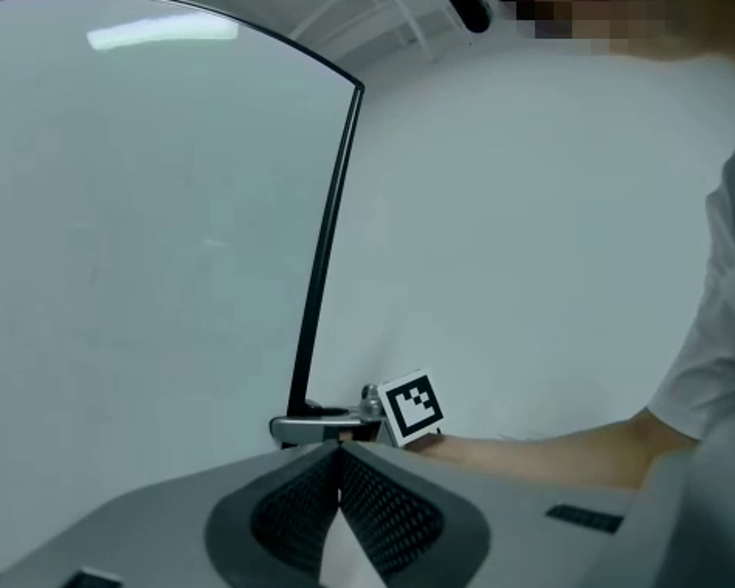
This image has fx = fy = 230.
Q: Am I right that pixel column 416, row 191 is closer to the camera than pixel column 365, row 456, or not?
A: No
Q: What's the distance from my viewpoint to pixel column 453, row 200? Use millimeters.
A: 745 mm
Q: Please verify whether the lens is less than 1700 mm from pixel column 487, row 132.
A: Yes
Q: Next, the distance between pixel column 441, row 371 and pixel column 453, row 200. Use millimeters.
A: 537 mm
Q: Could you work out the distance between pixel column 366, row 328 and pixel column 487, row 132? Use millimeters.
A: 826 mm
